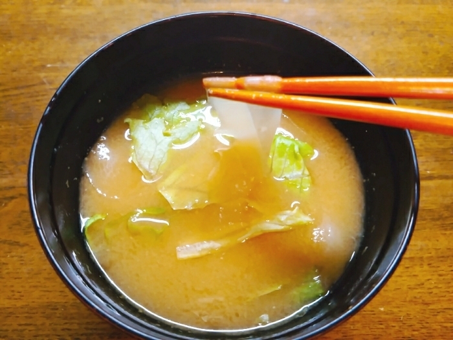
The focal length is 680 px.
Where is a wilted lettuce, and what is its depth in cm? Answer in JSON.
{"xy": [162, 131], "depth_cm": 22.7}
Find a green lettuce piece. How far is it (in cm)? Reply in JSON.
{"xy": [251, 232], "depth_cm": 21.0}
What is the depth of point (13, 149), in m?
0.223
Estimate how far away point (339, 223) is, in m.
0.216
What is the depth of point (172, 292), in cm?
20.4
